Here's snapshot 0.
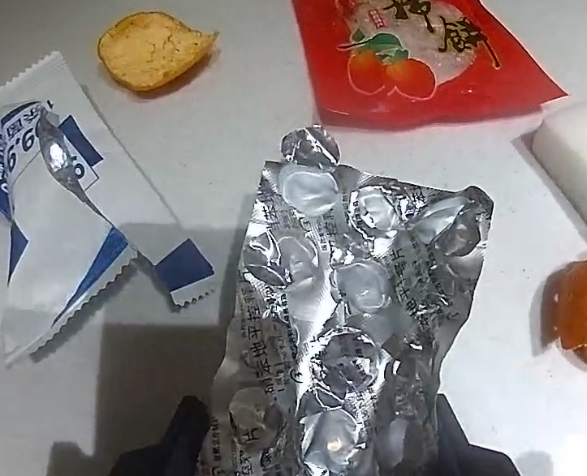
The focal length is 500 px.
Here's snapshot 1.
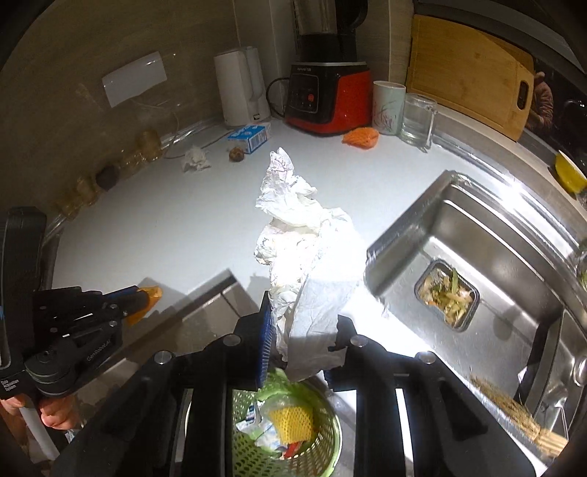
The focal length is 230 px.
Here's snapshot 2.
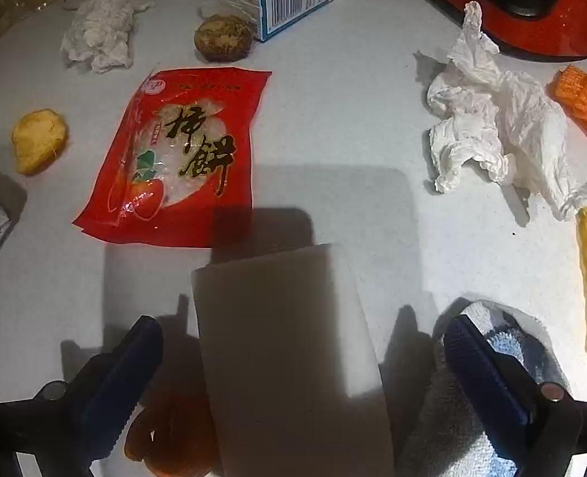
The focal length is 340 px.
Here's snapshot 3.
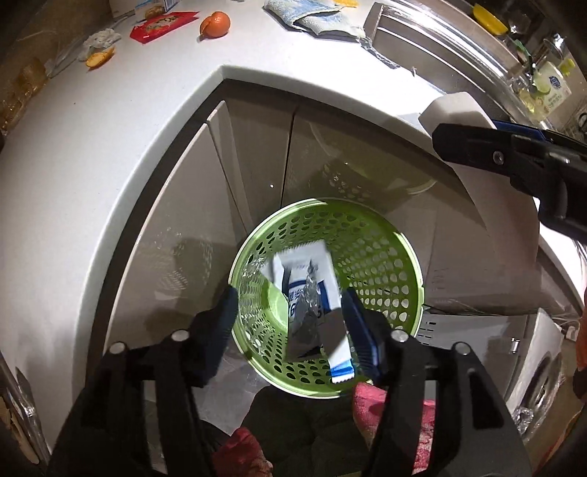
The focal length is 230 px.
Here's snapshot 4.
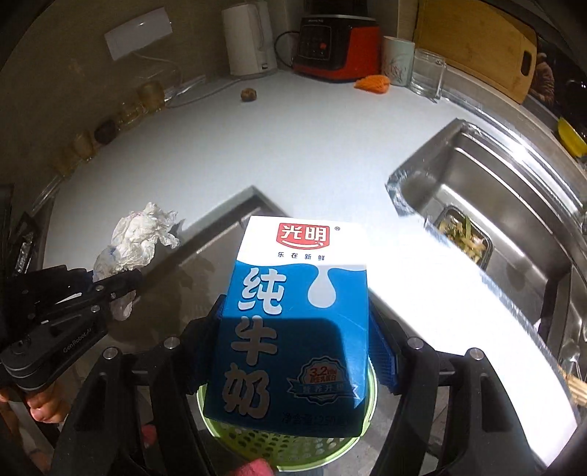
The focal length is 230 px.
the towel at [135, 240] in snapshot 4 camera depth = 154 millimeters.
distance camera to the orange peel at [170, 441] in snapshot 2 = 98 millimeters.
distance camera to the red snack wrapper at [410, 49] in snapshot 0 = 184 millimeters.
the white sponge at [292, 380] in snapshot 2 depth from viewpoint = 110 millimeters.
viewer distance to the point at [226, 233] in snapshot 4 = 298 millimeters.
